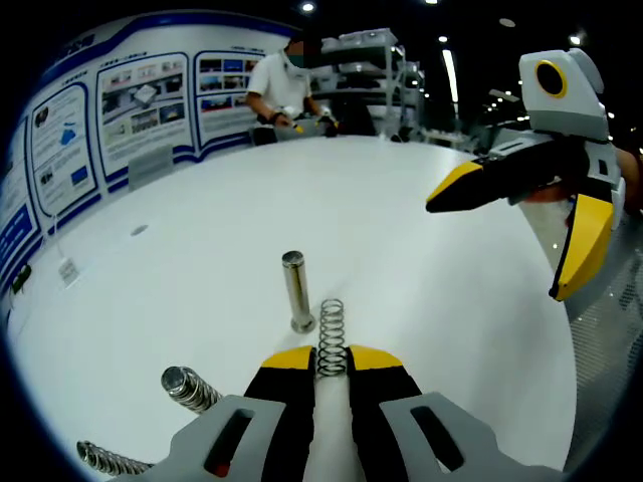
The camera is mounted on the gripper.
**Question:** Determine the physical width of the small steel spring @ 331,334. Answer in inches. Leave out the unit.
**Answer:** 0.6

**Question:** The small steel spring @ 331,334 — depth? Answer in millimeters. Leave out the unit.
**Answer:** 130

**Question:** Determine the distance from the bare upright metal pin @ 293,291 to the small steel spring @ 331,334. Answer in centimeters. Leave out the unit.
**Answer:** 4.1

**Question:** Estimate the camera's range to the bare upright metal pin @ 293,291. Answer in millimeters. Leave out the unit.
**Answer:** 115

